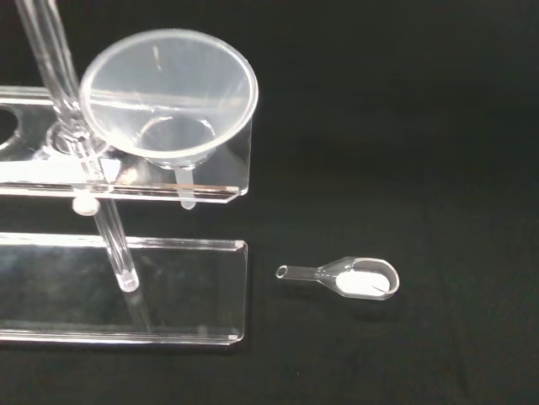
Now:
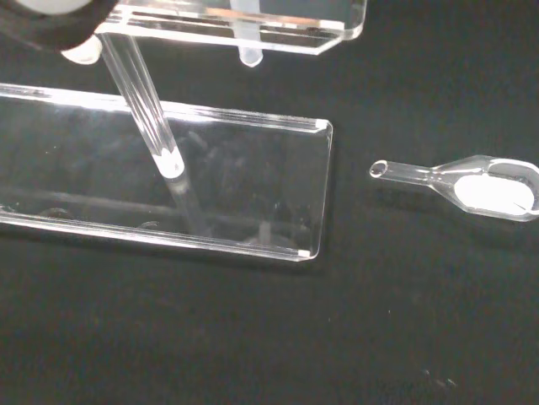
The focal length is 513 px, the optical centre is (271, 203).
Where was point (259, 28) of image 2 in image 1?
[193, 191]
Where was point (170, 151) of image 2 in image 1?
[129, 271]
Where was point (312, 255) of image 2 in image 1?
[238, 338]
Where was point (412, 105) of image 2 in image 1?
[302, 226]
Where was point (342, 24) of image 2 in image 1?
[237, 187]
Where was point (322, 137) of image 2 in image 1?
[240, 253]
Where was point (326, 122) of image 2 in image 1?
[242, 242]
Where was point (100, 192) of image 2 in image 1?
[73, 308]
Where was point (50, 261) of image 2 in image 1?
[36, 364]
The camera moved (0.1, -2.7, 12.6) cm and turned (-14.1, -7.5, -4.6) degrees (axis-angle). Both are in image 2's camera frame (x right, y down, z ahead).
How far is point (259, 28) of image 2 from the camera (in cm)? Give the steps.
Match in image 1: (193, 191)
Lens distortion: small
Without the rotation = (193, 191) rotated by (14.1, 7.5, 4.6) degrees = (266, 58)
Disparity in y = 58 - 28 = 30 px
Pixels from centre = 58 - 203 = -145 px
Depth = (focal length * move down - pixels from centre * move ahead) / disparity = (513 * (-2.7) - (-145) * 12.6) / 30 = (-1385.1 - (-1827)) / 30 = 441.9 / 30 = 14.7 cm
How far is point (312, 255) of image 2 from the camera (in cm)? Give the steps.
Match in image 1: (238, 338)
Lens distortion: small
Without the rotation = (238, 338) rotated by (14.1, 7.5, 4.6) degrees = (300, 208)
Disparity in y = 208 - 255 = -47 px
Pixels from centre = 208 - 203 = 5 px
Depth = (focal length * move down - pixels from centre * move ahead) / disparity = (513 * (-2.7) - 5 * 12.6) / (-47) = (-1385.1 - 63) / (-47) = -1448.1 / (-47) = 30.8 cm
